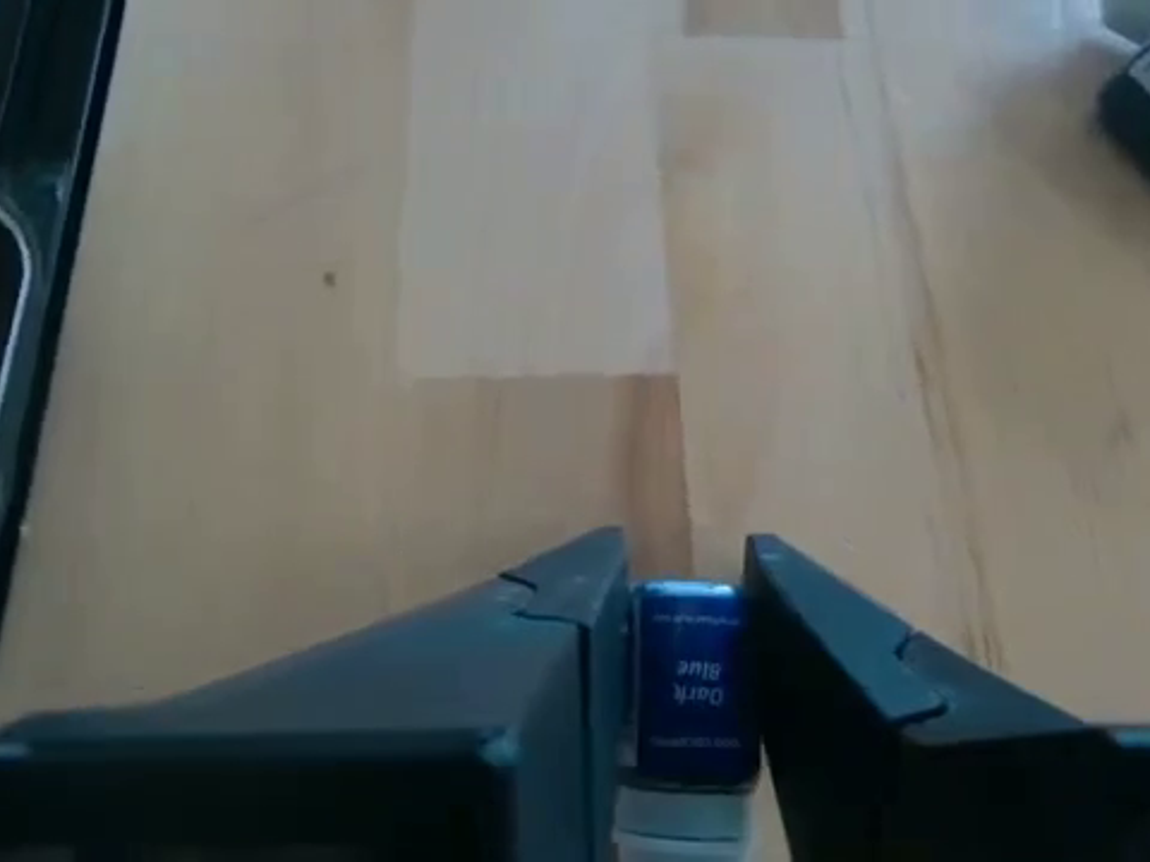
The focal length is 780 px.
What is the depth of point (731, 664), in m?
0.090
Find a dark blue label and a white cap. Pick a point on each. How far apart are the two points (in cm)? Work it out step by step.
Dark blue label: at (695, 733), depth ≈ 8.7 cm
White cap: at (676, 827), depth ≈ 8.7 cm
Gap across the image ≈ 1.1 cm
Depth gap = 8.7 - 8.7 = 0.0 cm
Distance = √(gap across the image² + depth gap²) = √(1.1² + 0.0²) = 1.1 cm
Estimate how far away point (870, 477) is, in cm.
11.5
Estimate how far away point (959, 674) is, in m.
0.066
